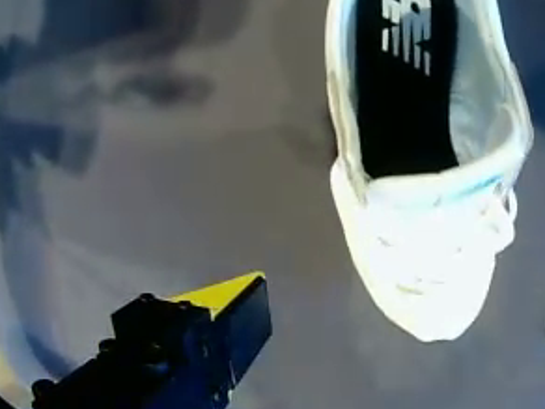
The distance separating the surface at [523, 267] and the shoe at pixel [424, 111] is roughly 17.3 centimeters.
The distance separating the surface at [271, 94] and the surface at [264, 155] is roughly 4.7 centimeters.
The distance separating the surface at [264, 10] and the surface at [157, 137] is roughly 13.4 centimeters.
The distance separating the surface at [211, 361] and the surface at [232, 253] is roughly 25.1 centimeters.
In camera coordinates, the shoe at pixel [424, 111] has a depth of 21.5 centimeters.
